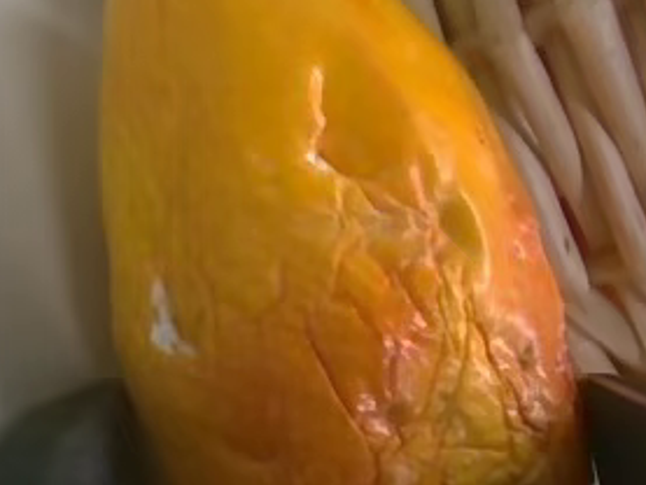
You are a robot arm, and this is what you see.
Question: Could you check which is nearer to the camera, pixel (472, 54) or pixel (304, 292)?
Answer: pixel (304, 292)

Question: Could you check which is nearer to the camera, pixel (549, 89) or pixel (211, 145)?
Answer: pixel (211, 145)

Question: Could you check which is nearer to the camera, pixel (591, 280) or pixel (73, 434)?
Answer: pixel (73, 434)

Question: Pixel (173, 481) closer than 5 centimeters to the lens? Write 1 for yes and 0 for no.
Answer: 0

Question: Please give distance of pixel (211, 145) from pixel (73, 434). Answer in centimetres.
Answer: 2.8 centimeters

